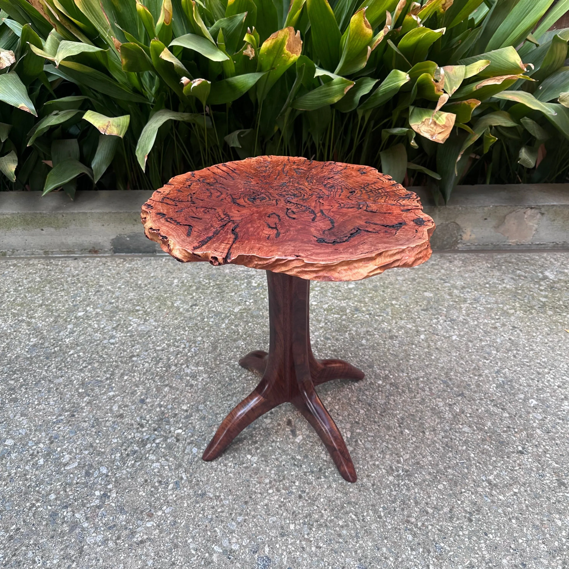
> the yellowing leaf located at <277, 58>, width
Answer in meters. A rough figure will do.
Roughly 0.08 m.
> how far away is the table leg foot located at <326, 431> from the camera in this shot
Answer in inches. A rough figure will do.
Roughly 50 in.
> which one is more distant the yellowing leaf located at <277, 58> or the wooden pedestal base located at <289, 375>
The yellowing leaf.
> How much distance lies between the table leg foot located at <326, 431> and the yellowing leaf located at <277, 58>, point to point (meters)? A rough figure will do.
Roughly 0.89 m.
